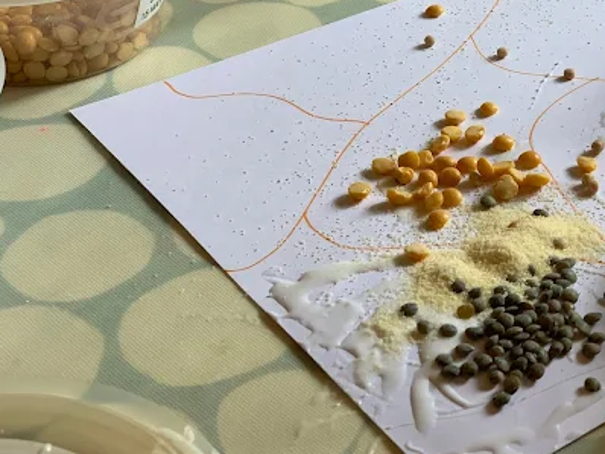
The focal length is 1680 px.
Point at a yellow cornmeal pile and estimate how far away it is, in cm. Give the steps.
Position in the image: (485, 264)
Endpoints: (370, 322), (585, 219)
Apparent size = sqrt((585 - 370)^2 + (322 - 219)^2) = 238 px
Real size ≈ 7.9 cm
Depth = focal length * real size / apparent size = 1680 * 7.9 / 238 = 55.8 cm
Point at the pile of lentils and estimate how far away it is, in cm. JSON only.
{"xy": [522, 328], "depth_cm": 52.8}
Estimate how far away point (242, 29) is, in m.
0.676
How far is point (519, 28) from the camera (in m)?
0.675
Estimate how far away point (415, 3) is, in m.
0.690
